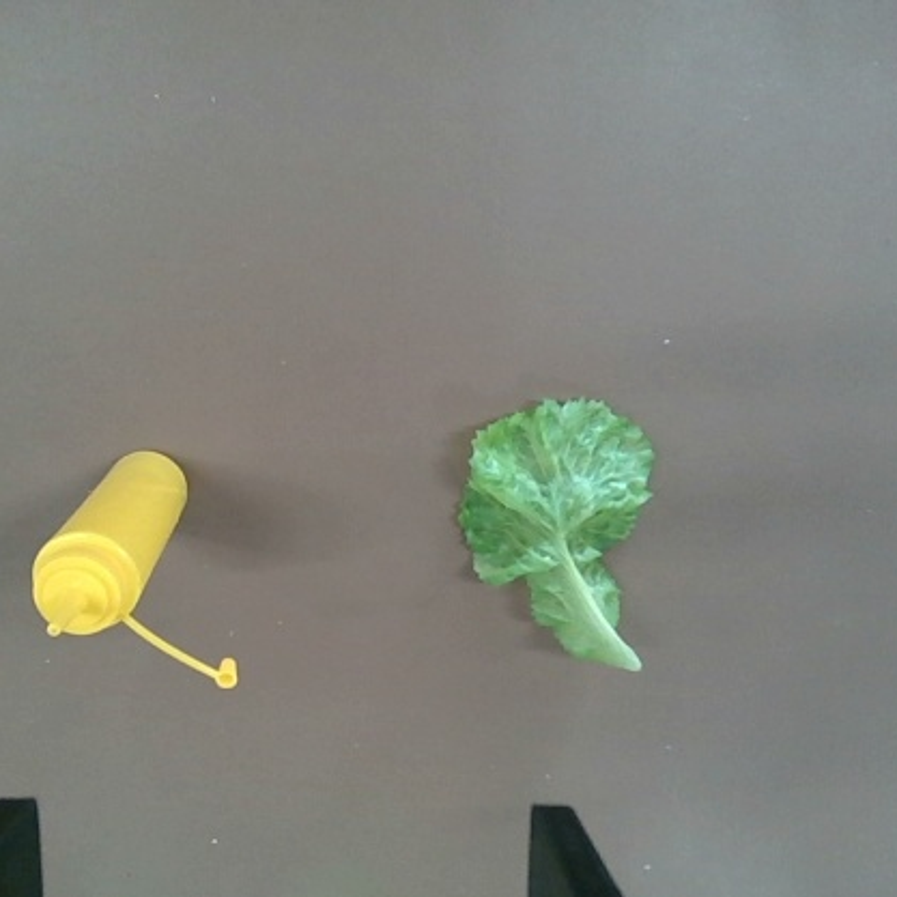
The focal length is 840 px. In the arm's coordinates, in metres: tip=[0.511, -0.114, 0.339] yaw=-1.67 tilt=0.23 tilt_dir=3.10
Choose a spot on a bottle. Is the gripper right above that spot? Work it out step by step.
Bottle: pixel (110, 545)
Where the gripper would land: (313, 424)
Offset right in the picture ≈ -0.088 m
Offset up in the picture ≈ -0.022 m
Picture right, in the arm's axes = (cos(yaw), sin(yaw)) = (cos(-1.67), sin(-1.67)) = (-0.099, -0.995)
Picture up, in the arm's axes = (-sin(yaw), cos(yaw)) = (0.995, -0.099)
Move = offset right × picture right + offset up × picture up = -0.088 × (-0.099, -0.995) + (-0.022) × (0.995, -0.099) = (-0.013, 0.090) m
Target = tip + move = (0.511, -0.114) + (-0.013, 0.090) = (0.498, -0.024) m
Distance to move = √((-0.013)² + 0.090²) = 0.091 m
Lined up (within 0.02 m)? 0.091 ≥ 0.02, so no
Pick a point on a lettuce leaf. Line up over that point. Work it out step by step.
Lettuce leaf: pixel (558, 504)
Where the gripper would land: (313, 424)
Offset right in the picture ≈ 0.140 m
Offset up in the picture ≈ -0.045 m
Picture right, in the arm's axes = (cos(yaw), sin(yaw)) = (cos(-1.67), sin(-1.67)) = (-0.099, -0.995)
Picture up, in the arm's axes = (-sin(yaw), cos(yaw)) = (0.995, -0.099)
Move = offset right × picture right + offset up × picture up = 0.140 × (-0.099, -0.995) + (-0.045) × (0.995, -0.099) = (-0.059, -0.135) m
Target = tip + move = (0.511, -0.114) + (-0.059, -0.135) = (0.452, -0.249) m
Distance to move = √((-0.059)² + (-0.135)²) = 0.147 m
Already lined up (within 0.02 m)? 0.147 ≥ 0.02, so no
